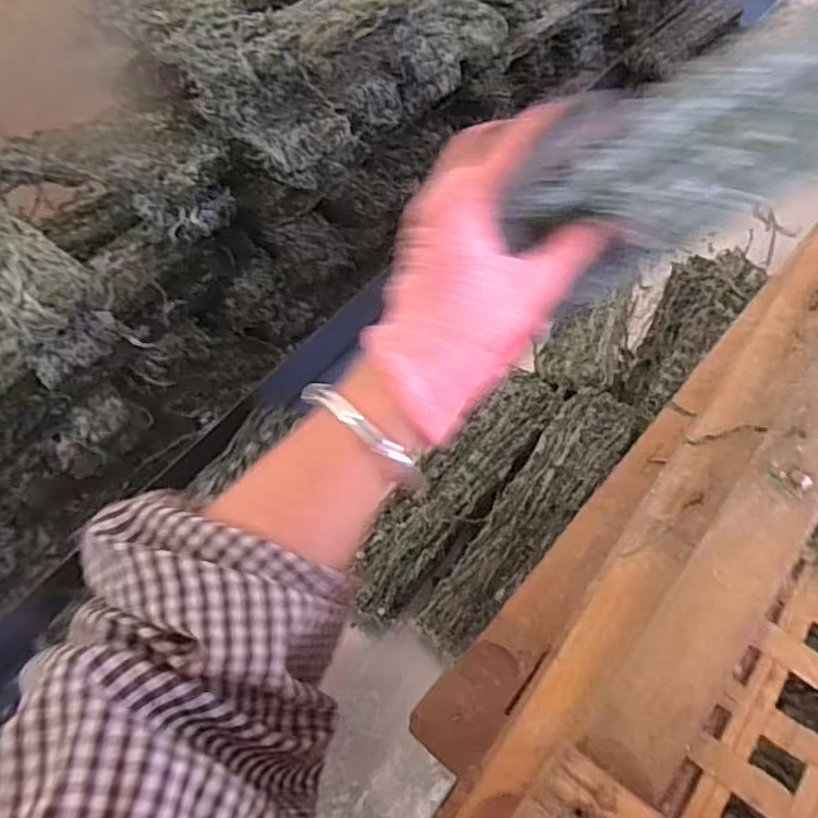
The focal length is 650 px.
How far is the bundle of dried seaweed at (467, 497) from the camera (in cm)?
50.7
